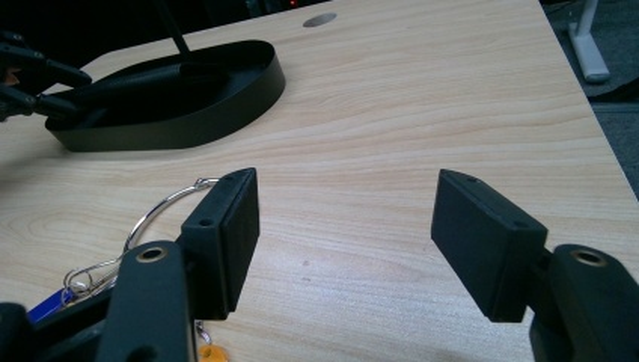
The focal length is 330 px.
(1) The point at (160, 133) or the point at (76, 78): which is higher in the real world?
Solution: Of the point at (160, 133) and the point at (76, 78), the point at (76, 78) is higher.
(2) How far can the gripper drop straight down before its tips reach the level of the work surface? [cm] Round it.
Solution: The tool tip's height over the work surface is 5cm.
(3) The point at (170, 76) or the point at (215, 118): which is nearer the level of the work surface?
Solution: Of the point at (170, 76) and the point at (215, 118), the point at (215, 118) is lower.
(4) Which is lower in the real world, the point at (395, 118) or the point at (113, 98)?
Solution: Of the point at (395, 118) and the point at (113, 98), the point at (395, 118) is lower.
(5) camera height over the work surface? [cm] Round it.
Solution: The camera is 13cm above the work surface.
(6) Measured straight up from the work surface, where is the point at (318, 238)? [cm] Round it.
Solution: The point at (318, 238) is 0cm above the work surface.
